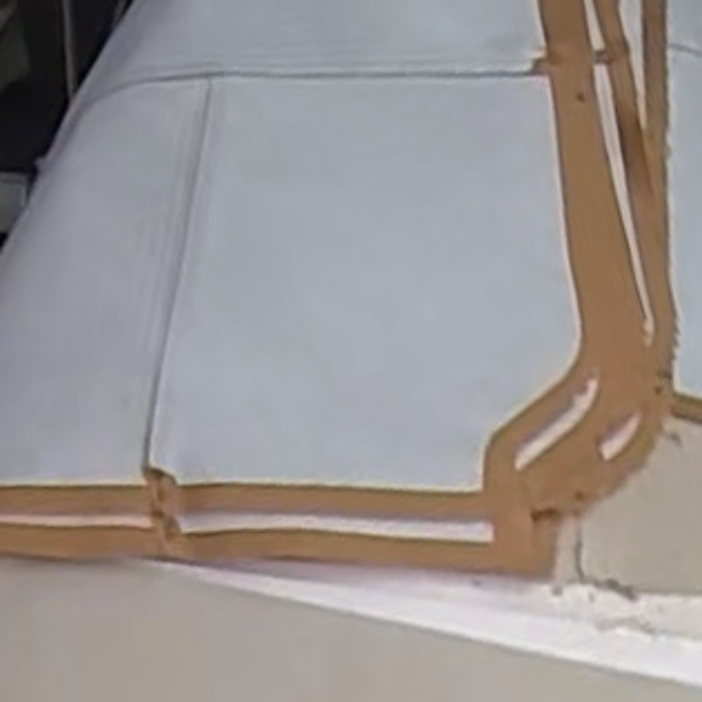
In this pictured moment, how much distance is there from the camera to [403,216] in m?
0.49

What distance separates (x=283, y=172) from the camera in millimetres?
517

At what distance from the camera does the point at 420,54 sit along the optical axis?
557 mm

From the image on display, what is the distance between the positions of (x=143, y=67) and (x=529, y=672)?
29.1 cm

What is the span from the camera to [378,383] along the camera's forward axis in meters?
0.43

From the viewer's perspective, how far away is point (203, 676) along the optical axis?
1.260ft

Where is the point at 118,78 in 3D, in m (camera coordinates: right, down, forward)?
(-0.093, -0.109, 0.562)

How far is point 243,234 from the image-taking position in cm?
48.9

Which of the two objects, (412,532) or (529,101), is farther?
(529,101)

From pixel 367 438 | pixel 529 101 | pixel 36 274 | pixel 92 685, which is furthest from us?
pixel 529 101

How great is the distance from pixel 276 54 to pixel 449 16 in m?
0.07

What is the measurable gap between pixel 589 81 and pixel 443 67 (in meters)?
0.06

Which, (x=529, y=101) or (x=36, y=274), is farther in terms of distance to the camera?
(x=529, y=101)

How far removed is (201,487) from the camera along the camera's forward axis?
1.351ft

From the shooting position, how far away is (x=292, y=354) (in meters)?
0.44

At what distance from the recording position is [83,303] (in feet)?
1.52

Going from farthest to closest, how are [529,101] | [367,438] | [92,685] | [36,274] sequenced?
[529,101] → [36,274] → [367,438] → [92,685]

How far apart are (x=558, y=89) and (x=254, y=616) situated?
0.804 ft

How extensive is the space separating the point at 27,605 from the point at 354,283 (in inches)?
5.74

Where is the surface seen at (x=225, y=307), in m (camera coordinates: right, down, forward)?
(-0.040, -0.014, 0.460)

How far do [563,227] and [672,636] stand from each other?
15.0 cm

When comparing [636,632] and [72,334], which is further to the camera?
[72,334]

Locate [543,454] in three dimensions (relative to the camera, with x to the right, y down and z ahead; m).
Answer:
(0.056, 0.029, 0.427)
